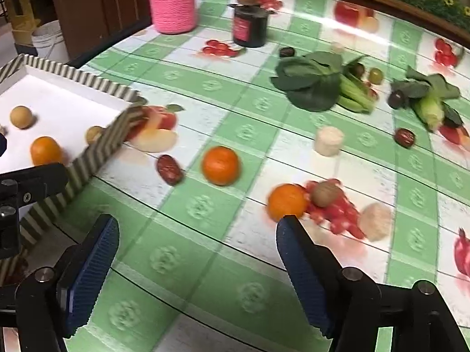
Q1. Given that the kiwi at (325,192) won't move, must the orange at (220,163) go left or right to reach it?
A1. Right.

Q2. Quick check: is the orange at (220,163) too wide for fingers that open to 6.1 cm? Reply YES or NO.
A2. NO.

